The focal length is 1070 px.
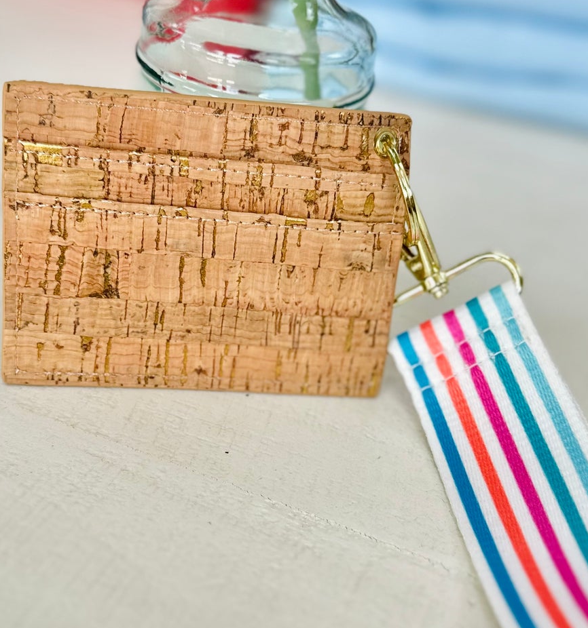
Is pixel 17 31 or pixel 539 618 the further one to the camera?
pixel 17 31

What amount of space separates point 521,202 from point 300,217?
0.87 feet

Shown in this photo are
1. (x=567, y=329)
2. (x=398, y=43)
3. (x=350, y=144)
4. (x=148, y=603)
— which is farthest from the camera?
(x=398, y=43)

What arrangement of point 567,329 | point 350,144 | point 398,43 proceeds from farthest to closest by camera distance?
point 398,43
point 567,329
point 350,144

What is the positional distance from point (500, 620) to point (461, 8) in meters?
0.51

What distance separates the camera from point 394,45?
724mm

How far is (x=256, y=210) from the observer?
386mm

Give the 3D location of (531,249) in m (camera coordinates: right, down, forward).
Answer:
(0.13, -0.03, 0.57)

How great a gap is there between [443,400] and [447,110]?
14.0 inches

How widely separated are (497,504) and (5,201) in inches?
7.9

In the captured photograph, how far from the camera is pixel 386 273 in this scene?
400 millimetres

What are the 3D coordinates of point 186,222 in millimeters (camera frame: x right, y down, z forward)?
(-38, -32, 382)

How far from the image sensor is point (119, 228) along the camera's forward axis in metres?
0.38

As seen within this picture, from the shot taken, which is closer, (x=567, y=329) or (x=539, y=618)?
(x=539, y=618)

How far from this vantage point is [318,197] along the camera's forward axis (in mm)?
386

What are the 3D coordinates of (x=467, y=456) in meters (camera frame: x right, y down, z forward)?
(0.06, 0.05, 0.39)

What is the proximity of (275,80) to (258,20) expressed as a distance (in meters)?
0.03

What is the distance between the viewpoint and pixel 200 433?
39 centimetres

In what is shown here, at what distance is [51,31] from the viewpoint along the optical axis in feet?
2.41

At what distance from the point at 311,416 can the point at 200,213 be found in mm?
90

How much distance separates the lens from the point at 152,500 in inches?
14.0

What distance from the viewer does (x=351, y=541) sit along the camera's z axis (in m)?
0.35

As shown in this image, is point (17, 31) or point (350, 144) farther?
point (17, 31)
